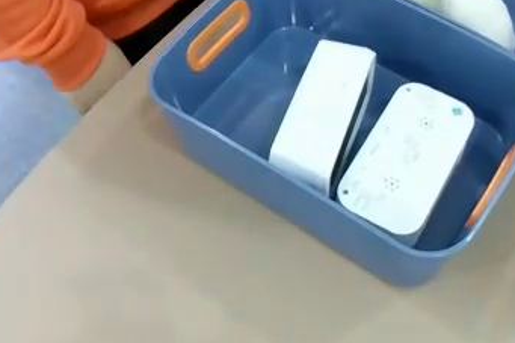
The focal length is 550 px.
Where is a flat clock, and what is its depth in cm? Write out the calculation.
Location: (408, 159)
Edges: (367, 136), (447, 178)
Size in pixels = sqrt((447 - 367)^2 + (178 - 136)^2) = 90 px
Real size: about 7.0 cm
Distance = focal length * real size / size in pixels = 550 * 7.0 / 90 = 42.8 cm
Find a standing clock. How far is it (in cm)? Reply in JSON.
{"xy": [323, 117], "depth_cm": 40.5}
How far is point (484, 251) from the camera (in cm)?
44.7
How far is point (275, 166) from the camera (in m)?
0.406
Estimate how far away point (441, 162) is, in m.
0.411
